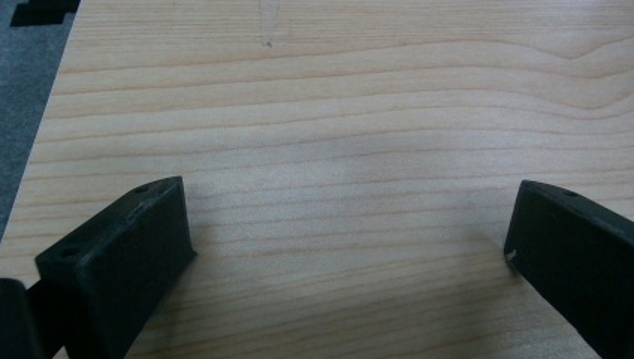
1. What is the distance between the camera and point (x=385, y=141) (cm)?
10.9cm
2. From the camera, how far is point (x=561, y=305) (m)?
0.072m
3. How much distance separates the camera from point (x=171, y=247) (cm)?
7.4cm
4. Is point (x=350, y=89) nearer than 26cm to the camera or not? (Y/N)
Y
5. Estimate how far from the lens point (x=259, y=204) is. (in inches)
3.9in
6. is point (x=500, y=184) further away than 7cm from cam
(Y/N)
Y
